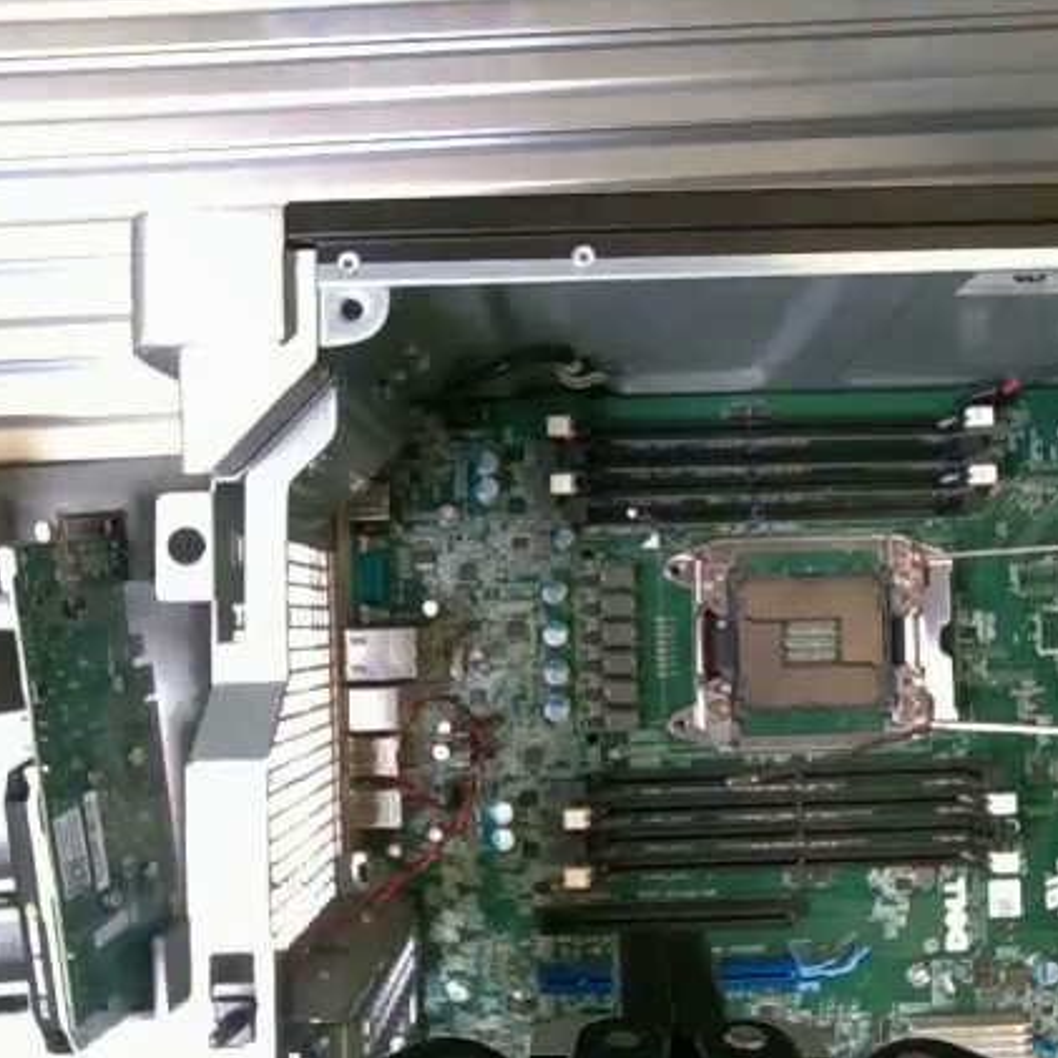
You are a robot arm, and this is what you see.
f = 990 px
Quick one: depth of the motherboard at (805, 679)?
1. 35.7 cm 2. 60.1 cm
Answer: 1
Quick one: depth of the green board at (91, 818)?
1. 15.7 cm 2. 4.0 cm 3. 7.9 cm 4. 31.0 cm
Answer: 4
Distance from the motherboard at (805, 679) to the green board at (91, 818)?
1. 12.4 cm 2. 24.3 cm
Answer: 2
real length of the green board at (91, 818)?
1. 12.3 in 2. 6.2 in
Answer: 2
